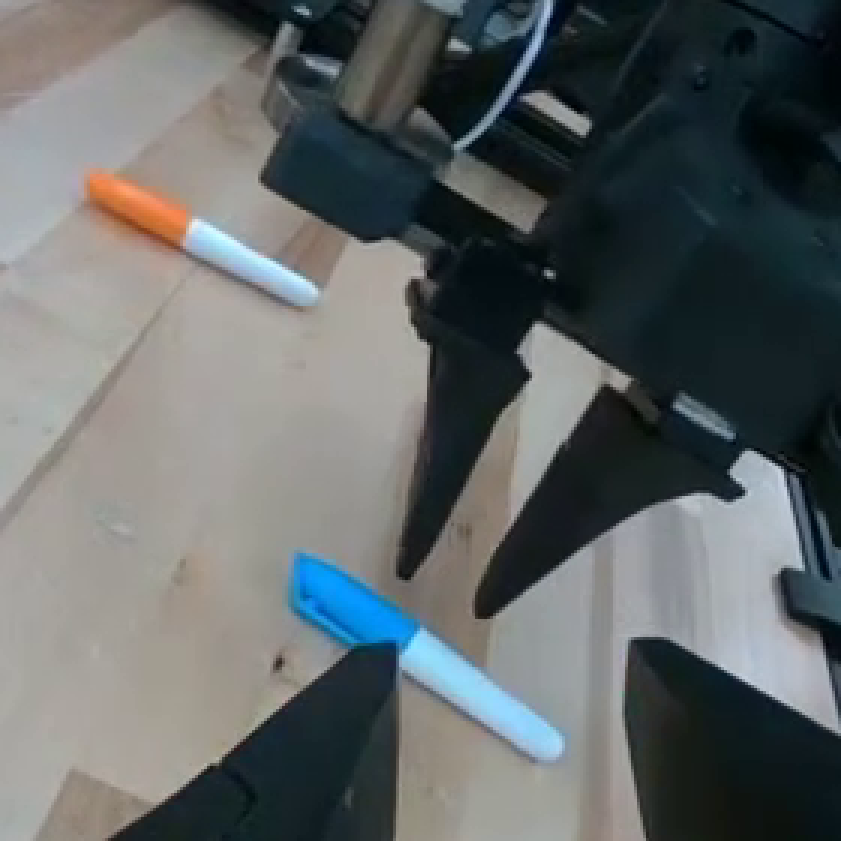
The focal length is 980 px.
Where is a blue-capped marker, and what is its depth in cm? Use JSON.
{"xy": [337, 602], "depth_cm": 25.7}
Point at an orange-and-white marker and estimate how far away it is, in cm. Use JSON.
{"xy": [136, 205], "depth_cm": 33.9}
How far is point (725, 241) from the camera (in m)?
0.168
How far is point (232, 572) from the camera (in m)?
0.258
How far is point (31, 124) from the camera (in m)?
0.355
